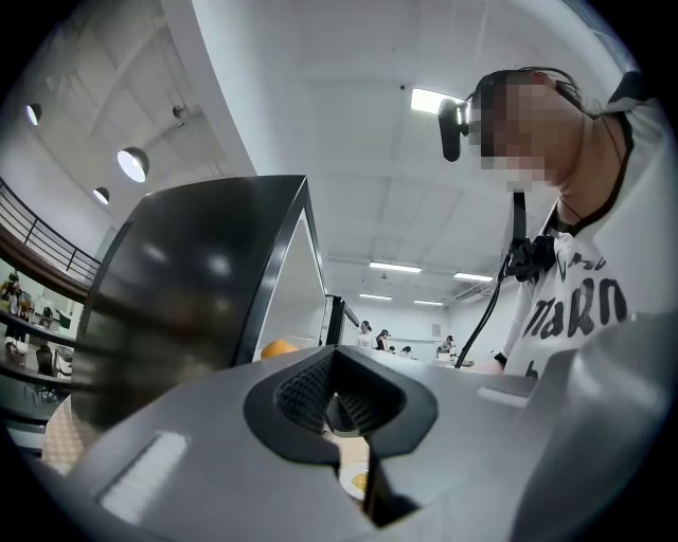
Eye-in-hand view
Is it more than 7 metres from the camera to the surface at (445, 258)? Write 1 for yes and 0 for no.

0

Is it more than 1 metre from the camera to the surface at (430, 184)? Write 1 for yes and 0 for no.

1

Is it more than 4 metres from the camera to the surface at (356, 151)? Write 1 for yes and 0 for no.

0

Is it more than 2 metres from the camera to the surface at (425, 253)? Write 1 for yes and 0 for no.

1

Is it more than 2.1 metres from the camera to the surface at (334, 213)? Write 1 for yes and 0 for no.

1

